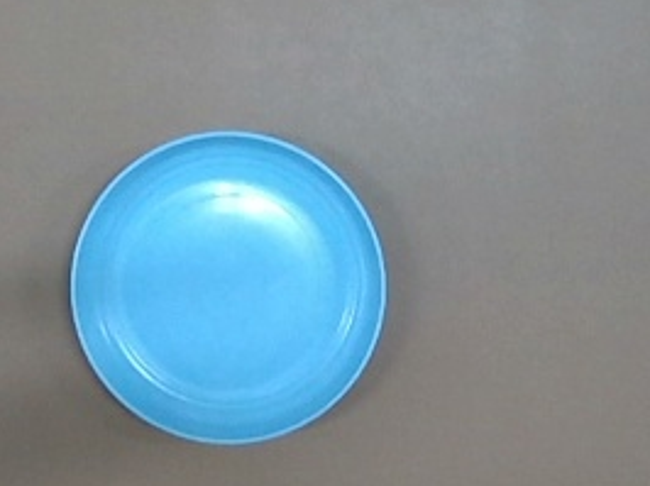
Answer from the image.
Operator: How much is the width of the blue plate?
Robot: About 19.9 cm.
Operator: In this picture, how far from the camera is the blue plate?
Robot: 60.8 cm.
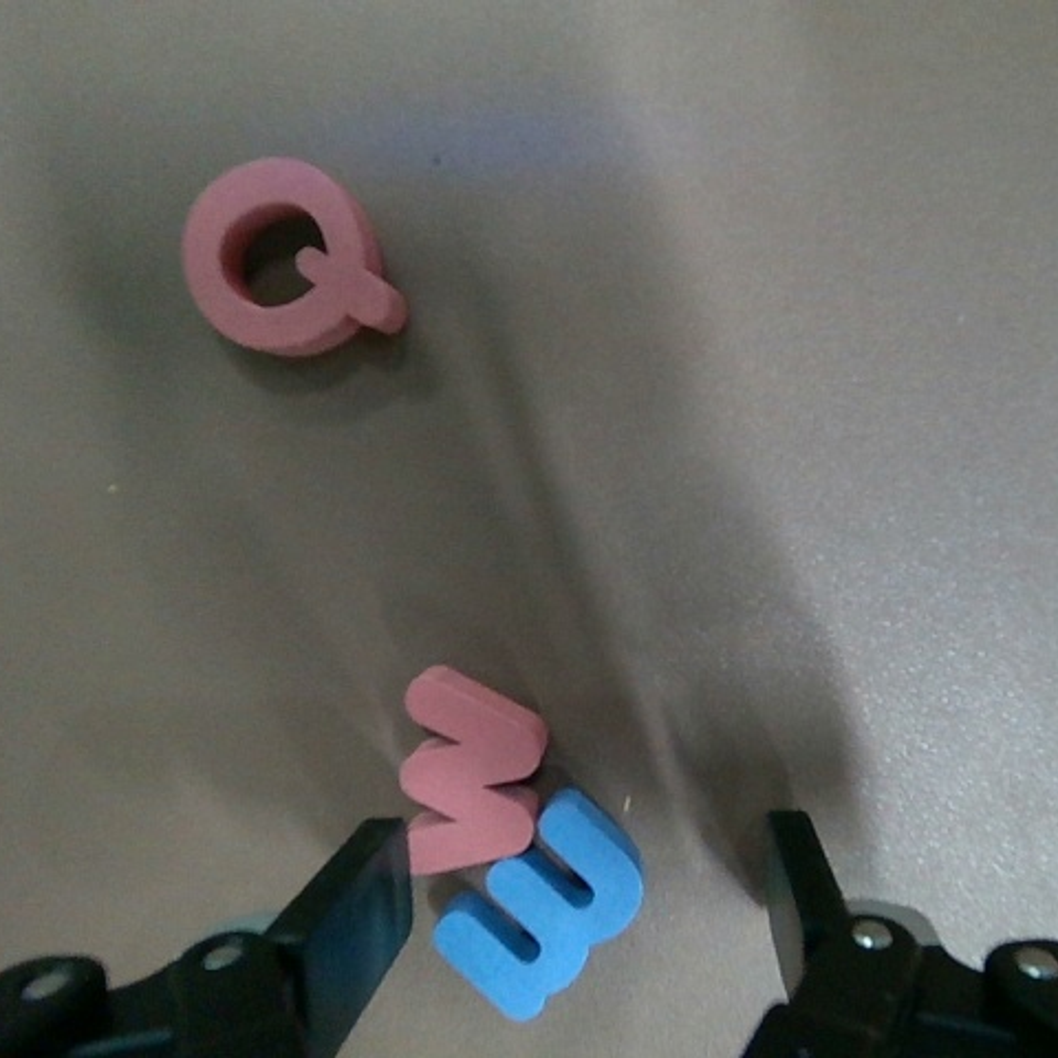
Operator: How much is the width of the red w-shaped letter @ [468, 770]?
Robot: About 2.3 cm.
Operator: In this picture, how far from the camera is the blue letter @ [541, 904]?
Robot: 14.8 cm.
